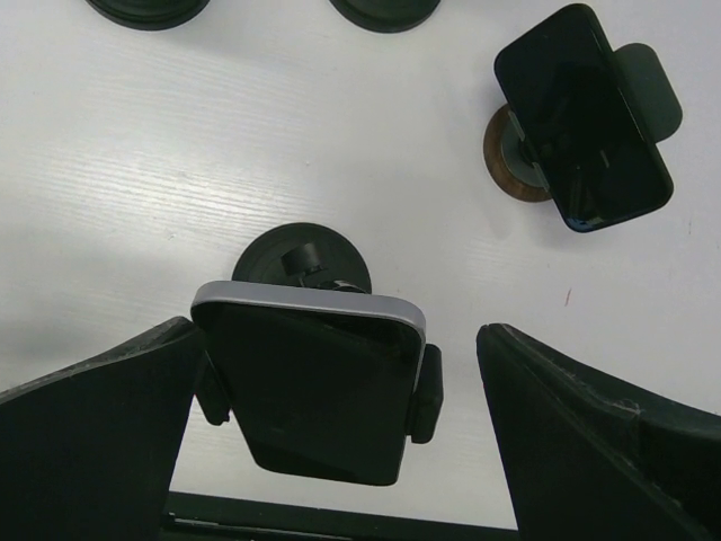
Let me know the depth of the black base plate at (259, 269).
A. 23.1 centimetres
B. 14.0 centimetres
C. 38.0 centimetres
=> C
So how far away from us is the phone at (590, 151) in this picture?
A. 56.4 centimetres
B. 20.7 centimetres
C. 12.6 centimetres
D. 34.2 centimetres
=> D
Is the phone at (590, 151) to your left, gripper-wise?
A. No
B. Yes
=> A
